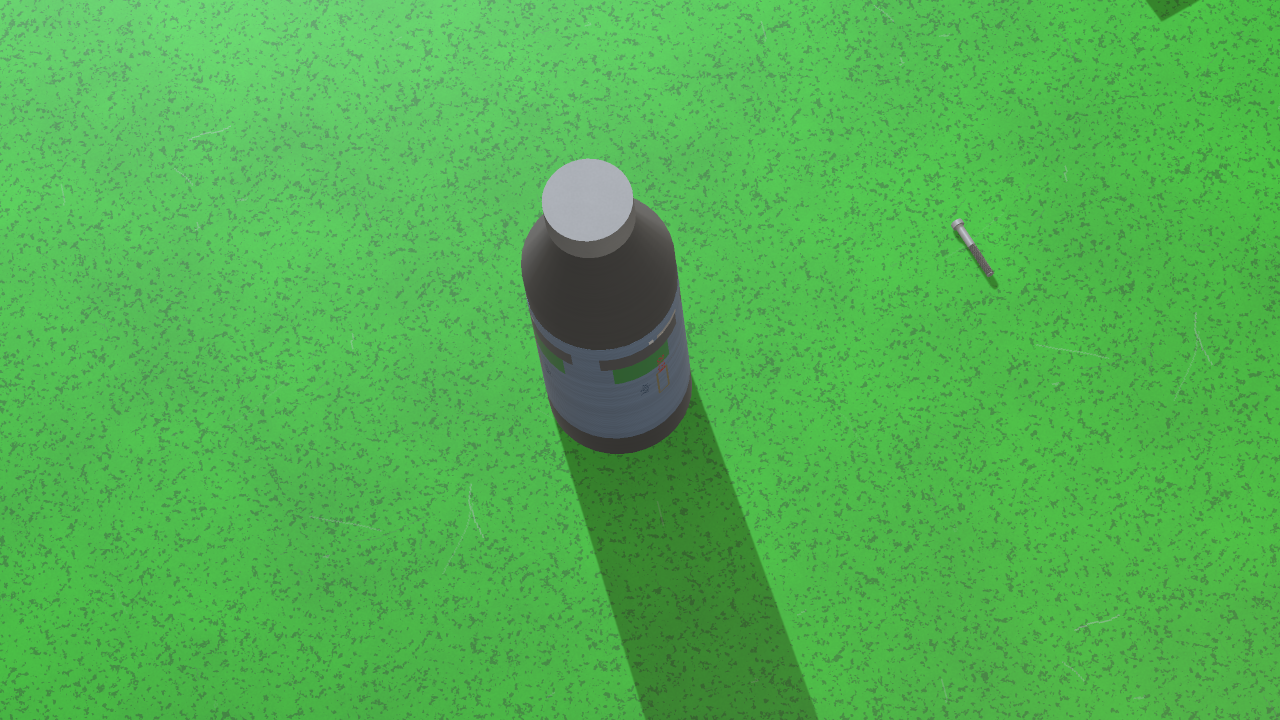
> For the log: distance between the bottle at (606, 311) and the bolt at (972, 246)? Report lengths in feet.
0.6 feet.
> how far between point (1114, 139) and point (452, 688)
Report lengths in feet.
1.0 feet.
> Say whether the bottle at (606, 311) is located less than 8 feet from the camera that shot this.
Yes.
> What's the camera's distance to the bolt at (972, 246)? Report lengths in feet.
5.0 feet.
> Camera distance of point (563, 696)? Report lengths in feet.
4.8 feet.
